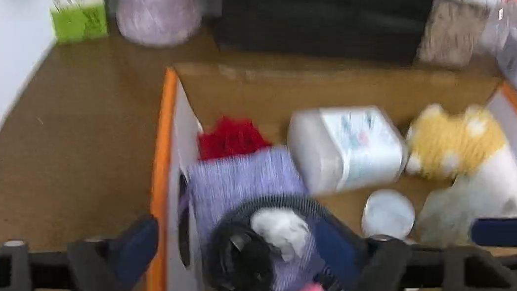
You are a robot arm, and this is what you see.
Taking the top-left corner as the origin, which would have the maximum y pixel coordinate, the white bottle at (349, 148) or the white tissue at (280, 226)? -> the white tissue
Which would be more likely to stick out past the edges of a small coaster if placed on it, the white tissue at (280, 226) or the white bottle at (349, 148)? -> the white bottle
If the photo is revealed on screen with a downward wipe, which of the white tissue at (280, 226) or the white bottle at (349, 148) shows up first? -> the white bottle
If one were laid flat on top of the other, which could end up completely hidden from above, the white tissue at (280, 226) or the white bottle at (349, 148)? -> the white tissue
